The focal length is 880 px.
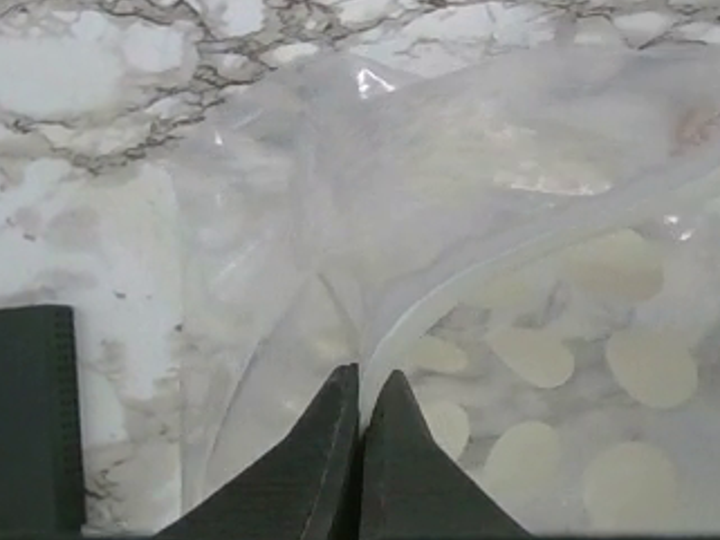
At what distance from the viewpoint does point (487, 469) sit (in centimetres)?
36.4

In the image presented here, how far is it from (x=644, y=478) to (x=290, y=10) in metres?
0.255

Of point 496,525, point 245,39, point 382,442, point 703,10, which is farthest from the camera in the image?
point 245,39

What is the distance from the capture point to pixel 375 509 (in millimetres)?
85

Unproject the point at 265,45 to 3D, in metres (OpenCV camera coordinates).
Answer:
(-0.042, -0.102, 0.402)

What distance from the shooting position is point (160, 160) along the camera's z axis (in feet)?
1.342

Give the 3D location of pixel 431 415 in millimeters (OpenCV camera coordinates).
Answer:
(30, 61, 365)

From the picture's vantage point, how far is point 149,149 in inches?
16.17

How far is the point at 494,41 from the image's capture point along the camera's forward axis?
1.242 feet

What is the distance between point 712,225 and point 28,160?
0.311 metres

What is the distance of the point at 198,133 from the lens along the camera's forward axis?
406 mm

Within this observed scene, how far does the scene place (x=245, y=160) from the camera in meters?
0.400

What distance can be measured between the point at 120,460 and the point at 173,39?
194 mm

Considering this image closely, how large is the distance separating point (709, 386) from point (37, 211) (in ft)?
1.021

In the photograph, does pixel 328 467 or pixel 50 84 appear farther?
pixel 50 84

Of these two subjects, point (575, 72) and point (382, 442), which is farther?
point (575, 72)

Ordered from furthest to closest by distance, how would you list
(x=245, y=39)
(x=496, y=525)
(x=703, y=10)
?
1. (x=245, y=39)
2. (x=703, y=10)
3. (x=496, y=525)

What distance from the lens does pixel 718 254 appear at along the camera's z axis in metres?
0.351

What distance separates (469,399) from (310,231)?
0.100m

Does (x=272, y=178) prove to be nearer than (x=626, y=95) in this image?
No

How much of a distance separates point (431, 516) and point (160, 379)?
334mm

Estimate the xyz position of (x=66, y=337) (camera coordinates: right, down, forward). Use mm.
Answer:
(-131, 30, 402)

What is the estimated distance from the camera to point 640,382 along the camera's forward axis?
354mm
